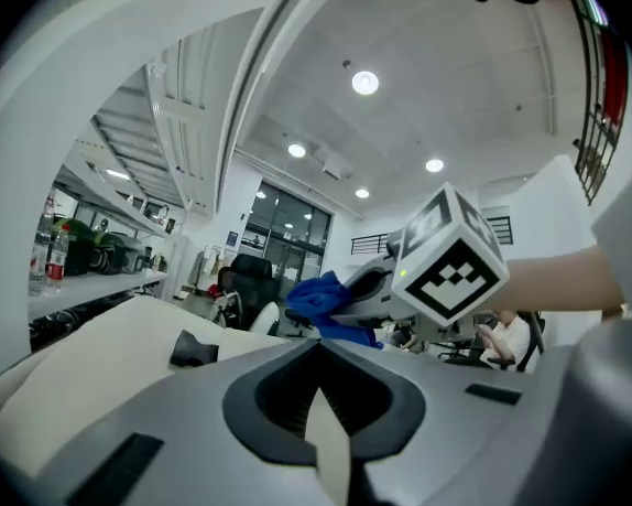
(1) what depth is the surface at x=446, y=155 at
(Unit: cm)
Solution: 399
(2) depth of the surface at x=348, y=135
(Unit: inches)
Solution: 182
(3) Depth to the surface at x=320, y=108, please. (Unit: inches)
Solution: 155
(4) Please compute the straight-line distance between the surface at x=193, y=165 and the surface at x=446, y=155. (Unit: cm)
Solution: 672
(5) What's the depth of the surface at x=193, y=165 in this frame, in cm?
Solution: 249
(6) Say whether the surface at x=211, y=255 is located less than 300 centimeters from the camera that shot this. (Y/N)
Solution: N
